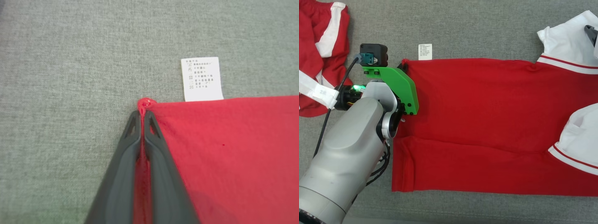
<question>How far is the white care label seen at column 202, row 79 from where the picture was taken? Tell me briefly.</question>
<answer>Looks like 10.2 cm.</answer>
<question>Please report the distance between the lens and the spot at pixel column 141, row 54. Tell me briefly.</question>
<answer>Somewhere near 10.0 cm.</answer>
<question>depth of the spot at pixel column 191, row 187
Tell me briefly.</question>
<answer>Maybe 8.9 cm.</answer>
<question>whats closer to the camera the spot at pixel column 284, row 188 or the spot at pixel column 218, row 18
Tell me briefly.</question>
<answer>Pretty sure it's the spot at pixel column 284, row 188.</answer>
